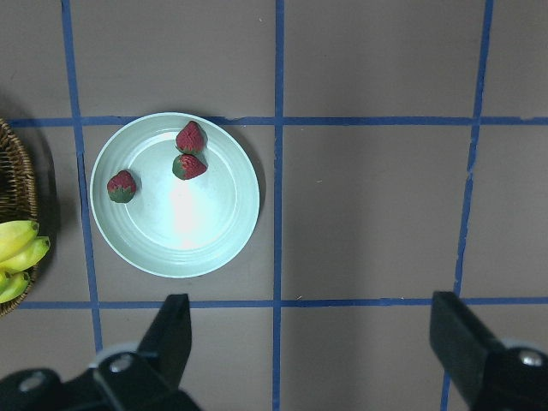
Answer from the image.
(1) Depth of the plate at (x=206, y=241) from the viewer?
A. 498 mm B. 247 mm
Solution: A
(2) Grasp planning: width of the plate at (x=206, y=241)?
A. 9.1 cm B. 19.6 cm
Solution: B
